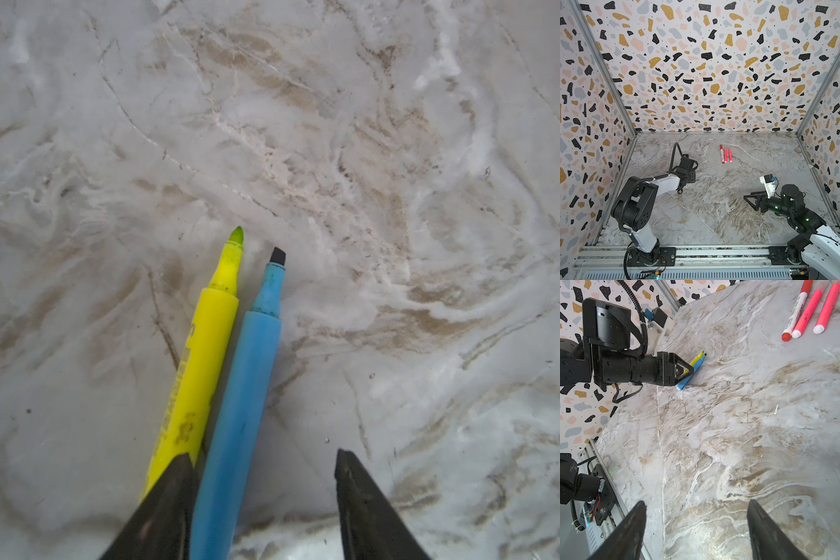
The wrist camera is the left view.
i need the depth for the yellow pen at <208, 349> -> I'd estimate 4.5 in.
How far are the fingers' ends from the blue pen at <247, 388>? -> approx 1.1 in
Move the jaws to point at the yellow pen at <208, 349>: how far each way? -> Move the gripper 0.8 in left and 0.8 in up.
